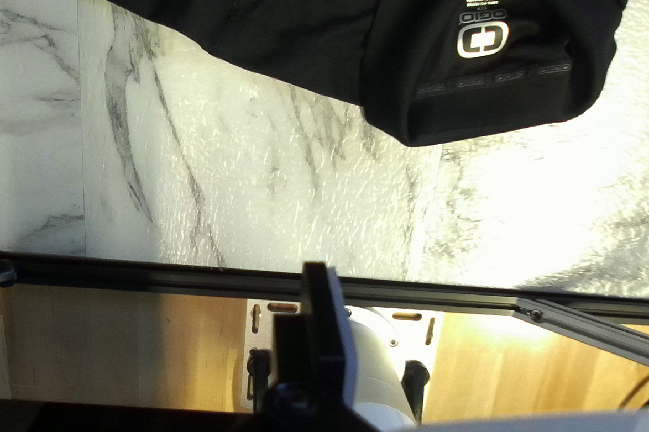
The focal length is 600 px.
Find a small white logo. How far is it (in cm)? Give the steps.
Position in the image: (483, 35)
Edge pixels: (457, 42), (508, 36)
Span in pixels = sqrt((508 - 457)^2 + (42 - 36)^2) = 51 px
True span ≈ 4.0 cm
Depth = focal length * true span / span in pixels = 600 * 4.0 / 51 = 47.1 cm
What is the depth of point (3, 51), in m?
0.486
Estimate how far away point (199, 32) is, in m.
0.464
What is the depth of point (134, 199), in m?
0.530
